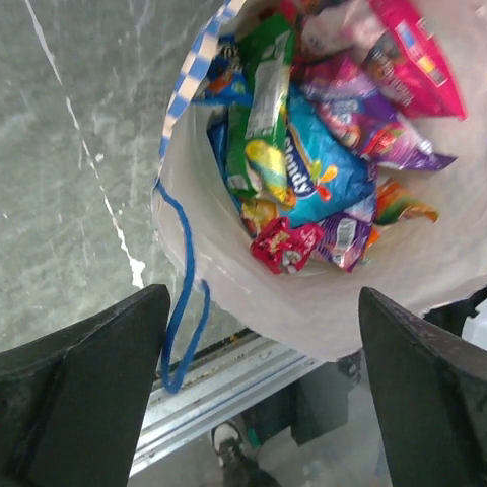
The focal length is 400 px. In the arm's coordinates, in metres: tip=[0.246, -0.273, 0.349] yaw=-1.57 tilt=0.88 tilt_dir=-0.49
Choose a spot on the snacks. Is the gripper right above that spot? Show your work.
Snacks: pixel (310, 172)
Spot straight below the gripper: (137, 231)
Offset right in the picture ~ 0.142 m
Offset up in the picture ~ 0.061 m
Picture right, in the arm's axes = (cos(yaw), sin(yaw)) = (cos(-1.57), sin(-1.57)) = (0.001, -1.000)
Picture up, in the arm's axes = (-sin(yaw), cos(yaw)) = (1.000, 0.001)
Move = offset right * picture right + offset up * picture up = 0.142 * (0.001, -1.000) + 0.061 * (1.000, 0.001) = (0.061, -0.142) m
New position = tip + move = (0.246, -0.273) + (0.061, -0.142) = (0.307, -0.415) m
Length of the move = sqrt(0.061**2 + (-0.142)**2) = 0.155 m
Lined up (within 0.02 m)? 0.155 >= 0.02, so no
